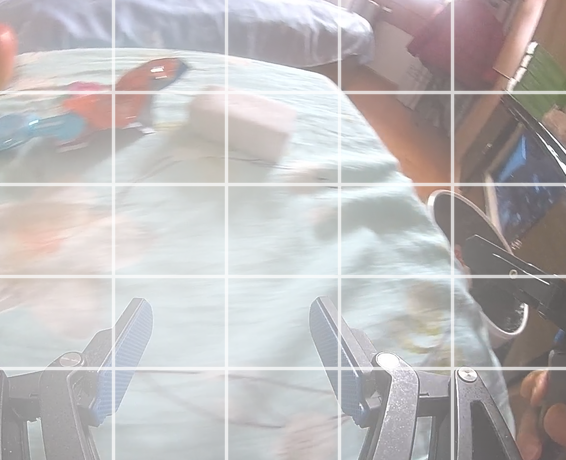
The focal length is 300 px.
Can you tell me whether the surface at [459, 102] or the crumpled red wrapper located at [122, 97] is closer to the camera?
The crumpled red wrapper located at [122, 97], I think.

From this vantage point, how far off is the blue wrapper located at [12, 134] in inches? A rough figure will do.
It's about 5 inches away.

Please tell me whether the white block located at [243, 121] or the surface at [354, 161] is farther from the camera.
The more distant is the surface at [354, 161].

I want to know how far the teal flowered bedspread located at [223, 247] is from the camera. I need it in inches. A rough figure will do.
Roughly 6 inches from the viewpoint.

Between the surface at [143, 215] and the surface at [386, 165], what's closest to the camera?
the surface at [143, 215]

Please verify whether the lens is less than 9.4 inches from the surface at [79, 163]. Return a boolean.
true

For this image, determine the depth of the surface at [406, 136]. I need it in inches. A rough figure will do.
About 66 inches from the camera.

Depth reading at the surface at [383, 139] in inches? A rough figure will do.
About 59 inches.

